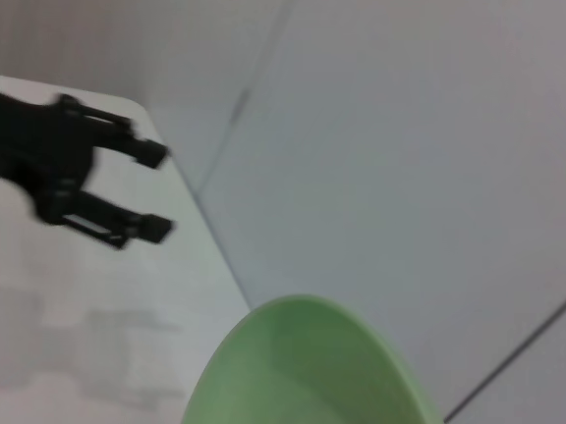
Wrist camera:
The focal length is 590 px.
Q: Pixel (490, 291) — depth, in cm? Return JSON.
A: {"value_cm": 42.3}
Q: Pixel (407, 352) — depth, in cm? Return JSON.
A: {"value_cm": 48.0}
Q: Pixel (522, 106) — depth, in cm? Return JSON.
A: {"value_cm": 40.6}
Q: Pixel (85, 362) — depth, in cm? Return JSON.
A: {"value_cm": 50.7}
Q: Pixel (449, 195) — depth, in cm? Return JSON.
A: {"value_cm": 45.2}
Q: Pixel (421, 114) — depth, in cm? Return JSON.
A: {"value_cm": 47.5}
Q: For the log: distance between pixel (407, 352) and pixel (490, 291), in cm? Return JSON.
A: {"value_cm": 9.4}
